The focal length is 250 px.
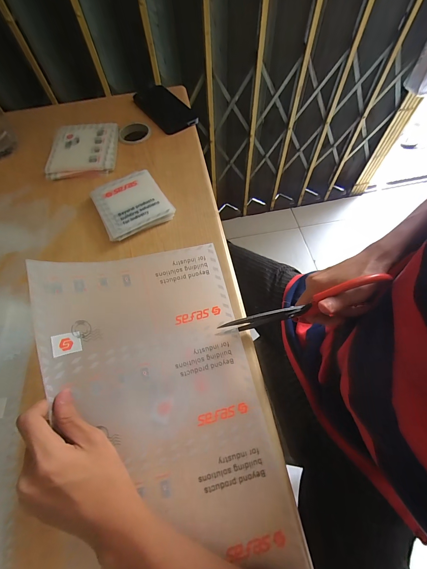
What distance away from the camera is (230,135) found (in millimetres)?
981

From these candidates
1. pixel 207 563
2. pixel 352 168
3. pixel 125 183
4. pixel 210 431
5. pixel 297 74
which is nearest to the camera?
pixel 207 563

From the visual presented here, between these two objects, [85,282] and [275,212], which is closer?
[85,282]

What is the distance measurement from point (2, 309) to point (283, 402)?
20.63 inches

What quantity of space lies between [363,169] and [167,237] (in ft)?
4.30

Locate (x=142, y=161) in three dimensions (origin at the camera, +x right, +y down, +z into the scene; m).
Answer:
(-0.129, -0.224, 0.455)

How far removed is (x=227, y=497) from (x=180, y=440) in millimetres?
67

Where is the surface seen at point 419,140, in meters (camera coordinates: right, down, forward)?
(1.354, -0.947, 1.645)

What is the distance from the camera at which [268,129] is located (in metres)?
1.06

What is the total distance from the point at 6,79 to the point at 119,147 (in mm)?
515

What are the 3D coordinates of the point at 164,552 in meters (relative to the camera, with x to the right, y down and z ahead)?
(-0.039, 0.213, 0.199)

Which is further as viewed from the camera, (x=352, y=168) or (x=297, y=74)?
(x=352, y=168)

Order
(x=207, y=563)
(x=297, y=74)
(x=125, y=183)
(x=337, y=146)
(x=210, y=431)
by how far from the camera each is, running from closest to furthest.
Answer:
(x=207, y=563)
(x=210, y=431)
(x=125, y=183)
(x=297, y=74)
(x=337, y=146)

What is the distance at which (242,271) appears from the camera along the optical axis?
0.59m

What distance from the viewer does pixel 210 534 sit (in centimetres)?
23.2

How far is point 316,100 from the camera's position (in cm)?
92.9

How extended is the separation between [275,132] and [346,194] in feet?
1.98

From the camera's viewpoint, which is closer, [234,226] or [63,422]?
[63,422]

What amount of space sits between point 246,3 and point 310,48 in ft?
0.84

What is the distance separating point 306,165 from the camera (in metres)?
1.20

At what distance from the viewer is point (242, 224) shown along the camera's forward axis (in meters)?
1.34

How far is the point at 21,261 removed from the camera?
0.37m

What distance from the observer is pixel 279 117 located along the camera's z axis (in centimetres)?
101.8
